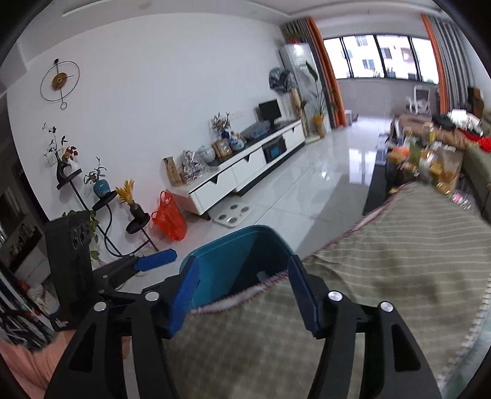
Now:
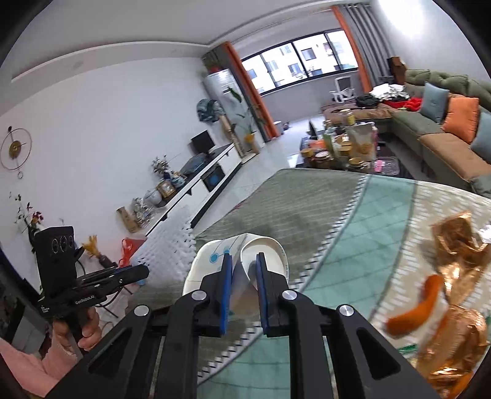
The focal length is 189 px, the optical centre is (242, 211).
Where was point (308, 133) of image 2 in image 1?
[389, 135]
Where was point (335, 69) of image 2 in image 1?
[413, 77]
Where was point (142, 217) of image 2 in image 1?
[189, 172]
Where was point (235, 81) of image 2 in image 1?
[314, 58]
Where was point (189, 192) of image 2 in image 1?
[246, 158]
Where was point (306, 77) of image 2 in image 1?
[384, 76]
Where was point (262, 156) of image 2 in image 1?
[327, 142]
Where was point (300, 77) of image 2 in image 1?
[378, 74]
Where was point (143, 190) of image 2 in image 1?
[197, 144]
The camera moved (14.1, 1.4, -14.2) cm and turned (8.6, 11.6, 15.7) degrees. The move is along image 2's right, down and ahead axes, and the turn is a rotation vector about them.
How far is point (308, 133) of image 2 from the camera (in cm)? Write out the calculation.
In image 1: (389, 135)
Lens distortion: too large to triangulate
Depth: about 150.8 cm
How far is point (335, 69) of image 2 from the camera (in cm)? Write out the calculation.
In image 1: (413, 77)
Lens distortion: too large to triangulate
Depth: about 294.7 cm
